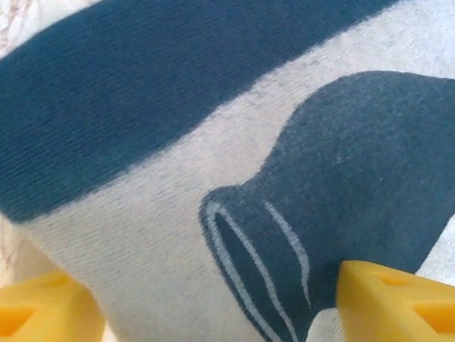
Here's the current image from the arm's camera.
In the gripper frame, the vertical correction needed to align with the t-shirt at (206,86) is 4.6 cm up.
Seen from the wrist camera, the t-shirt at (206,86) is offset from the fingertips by 0.3 cm to the left.
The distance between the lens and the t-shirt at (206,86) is 8.1 cm.
